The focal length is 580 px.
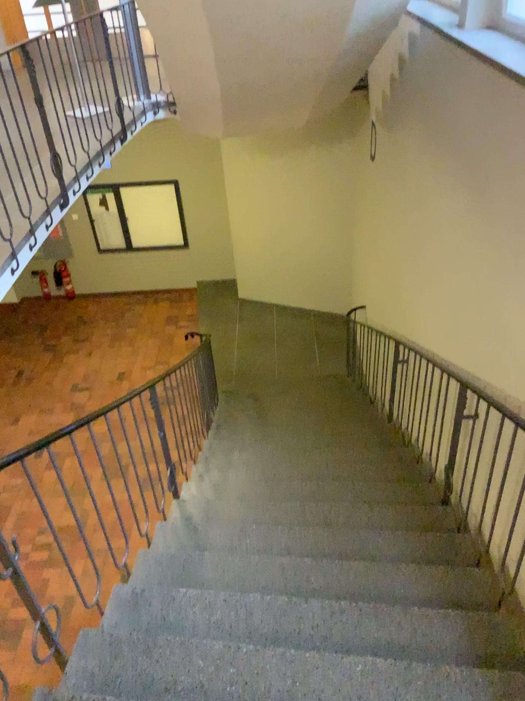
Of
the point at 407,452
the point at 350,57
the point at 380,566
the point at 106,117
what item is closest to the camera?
the point at 380,566

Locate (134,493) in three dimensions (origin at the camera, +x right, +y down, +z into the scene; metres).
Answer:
(-0.61, 0.72, 2.79)

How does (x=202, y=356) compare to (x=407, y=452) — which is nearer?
(x=407, y=452)

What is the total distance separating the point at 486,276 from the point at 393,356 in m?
2.10

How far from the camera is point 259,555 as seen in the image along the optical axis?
2748 mm

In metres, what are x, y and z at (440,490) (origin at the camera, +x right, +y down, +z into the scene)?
(1.09, 0.90, 3.53)

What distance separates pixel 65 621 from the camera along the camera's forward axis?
201cm

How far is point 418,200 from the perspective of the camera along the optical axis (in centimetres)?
402

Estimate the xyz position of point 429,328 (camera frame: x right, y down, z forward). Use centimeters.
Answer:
(113, -10, 387)

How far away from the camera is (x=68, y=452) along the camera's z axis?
212cm

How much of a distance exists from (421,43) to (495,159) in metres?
1.54

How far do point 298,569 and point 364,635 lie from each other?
50cm

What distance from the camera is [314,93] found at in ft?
14.4

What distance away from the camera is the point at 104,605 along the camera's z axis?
7.54 feet

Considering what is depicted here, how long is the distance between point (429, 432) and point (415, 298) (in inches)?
40.1

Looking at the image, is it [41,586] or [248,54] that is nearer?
[41,586]

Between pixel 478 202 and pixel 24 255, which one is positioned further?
pixel 24 255

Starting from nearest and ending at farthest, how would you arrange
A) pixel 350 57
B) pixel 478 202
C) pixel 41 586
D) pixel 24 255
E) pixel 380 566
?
1. pixel 41 586
2. pixel 380 566
3. pixel 478 202
4. pixel 24 255
5. pixel 350 57

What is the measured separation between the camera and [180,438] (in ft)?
13.2

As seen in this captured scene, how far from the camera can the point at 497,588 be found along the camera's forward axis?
2488 mm

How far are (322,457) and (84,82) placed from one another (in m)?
3.28

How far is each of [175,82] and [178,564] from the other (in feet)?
10.6

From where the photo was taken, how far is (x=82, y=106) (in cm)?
420
